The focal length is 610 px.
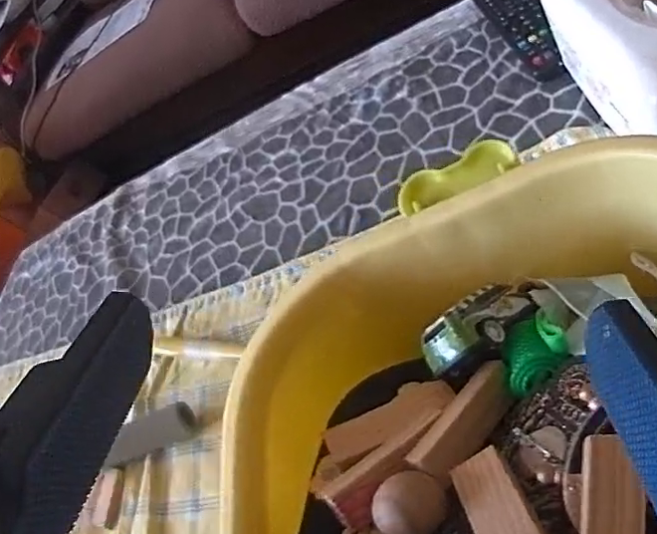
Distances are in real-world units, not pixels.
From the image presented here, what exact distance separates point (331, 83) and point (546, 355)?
498 millimetres

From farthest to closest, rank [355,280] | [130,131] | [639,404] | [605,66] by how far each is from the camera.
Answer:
[130,131] > [605,66] > [355,280] > [639,404]

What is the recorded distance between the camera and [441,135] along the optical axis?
49.7 centimetres

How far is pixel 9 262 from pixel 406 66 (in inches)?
41.90

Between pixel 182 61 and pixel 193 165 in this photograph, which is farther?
pixel 182 61

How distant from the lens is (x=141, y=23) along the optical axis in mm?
1165

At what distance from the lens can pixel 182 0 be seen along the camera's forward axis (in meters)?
1.13

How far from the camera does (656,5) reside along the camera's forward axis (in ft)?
1.01

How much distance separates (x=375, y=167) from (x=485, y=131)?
10.1 centimetres

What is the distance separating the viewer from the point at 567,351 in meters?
0.20

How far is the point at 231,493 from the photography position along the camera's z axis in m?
0.21

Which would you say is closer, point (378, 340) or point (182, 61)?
point (378, 340)

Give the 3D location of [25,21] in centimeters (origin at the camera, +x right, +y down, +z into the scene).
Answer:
(-78.7, -58.0, 133.5)

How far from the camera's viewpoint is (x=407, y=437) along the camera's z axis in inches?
8.16

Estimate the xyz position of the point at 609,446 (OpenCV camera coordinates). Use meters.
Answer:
(0.076, 0.054, 0.154)

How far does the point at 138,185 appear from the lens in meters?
0.73

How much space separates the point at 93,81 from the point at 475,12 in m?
0.89

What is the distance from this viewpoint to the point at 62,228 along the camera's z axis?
2.585 feet

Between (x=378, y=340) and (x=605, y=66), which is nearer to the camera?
(x=378, y=340)

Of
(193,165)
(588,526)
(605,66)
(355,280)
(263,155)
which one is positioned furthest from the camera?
(193,165)

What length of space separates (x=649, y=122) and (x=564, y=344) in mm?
170

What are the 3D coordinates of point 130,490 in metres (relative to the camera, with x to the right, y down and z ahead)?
(-0.153, 0.180, 0.442)

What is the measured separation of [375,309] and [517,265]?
6.1 centimetres
